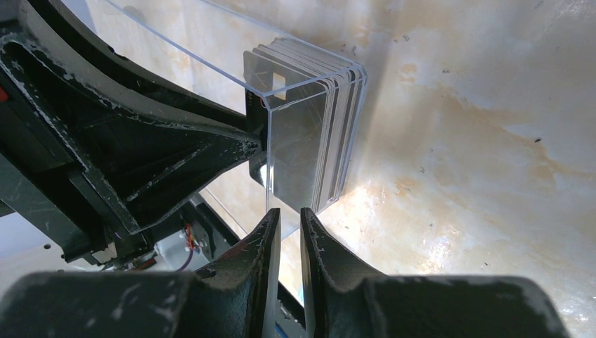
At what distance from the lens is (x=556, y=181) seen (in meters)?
0.107

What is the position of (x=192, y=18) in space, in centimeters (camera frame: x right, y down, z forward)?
(-8.9, -12.8, 25.3)

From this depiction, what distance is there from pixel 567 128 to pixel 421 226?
7.9cm

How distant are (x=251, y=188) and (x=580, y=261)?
0.241 meters

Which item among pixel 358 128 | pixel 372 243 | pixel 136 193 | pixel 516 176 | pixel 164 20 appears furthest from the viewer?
pixel 164 20

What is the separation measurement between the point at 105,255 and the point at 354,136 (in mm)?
134

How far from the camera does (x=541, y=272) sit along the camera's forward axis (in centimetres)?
12.3

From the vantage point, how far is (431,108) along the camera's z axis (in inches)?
5.18

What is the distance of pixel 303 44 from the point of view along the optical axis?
0.541 ft

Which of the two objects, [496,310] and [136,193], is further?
[136,193]

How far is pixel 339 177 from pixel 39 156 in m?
0.138

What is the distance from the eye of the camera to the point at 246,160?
0.578 ft

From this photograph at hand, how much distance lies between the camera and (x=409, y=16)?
123 millimetres

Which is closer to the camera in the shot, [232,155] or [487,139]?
[487,139]

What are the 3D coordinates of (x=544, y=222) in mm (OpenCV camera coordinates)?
(95, 20, 115)

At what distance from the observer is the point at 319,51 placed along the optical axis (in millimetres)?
159

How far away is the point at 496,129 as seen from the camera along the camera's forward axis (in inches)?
4.53

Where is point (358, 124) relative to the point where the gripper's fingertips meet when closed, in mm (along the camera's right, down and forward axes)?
(37, -46, 16)

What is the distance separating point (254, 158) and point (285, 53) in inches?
2.91

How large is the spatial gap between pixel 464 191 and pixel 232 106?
192 mm

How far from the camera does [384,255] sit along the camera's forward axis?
191 millimetres

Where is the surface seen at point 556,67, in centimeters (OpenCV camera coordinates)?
(8.2, -3.3, 9.5)

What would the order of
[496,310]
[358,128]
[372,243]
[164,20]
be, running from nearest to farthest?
[496,310] < [358,128] < [372,243] < [164,20]

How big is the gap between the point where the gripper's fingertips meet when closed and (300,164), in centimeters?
2.4

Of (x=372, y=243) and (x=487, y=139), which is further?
(x=372, y=243)

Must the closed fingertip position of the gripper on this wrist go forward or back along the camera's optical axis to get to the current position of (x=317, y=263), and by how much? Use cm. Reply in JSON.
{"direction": "back", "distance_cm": 6.7}

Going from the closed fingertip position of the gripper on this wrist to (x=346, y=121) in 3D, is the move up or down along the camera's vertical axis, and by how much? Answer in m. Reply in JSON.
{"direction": "up", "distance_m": 0.046}
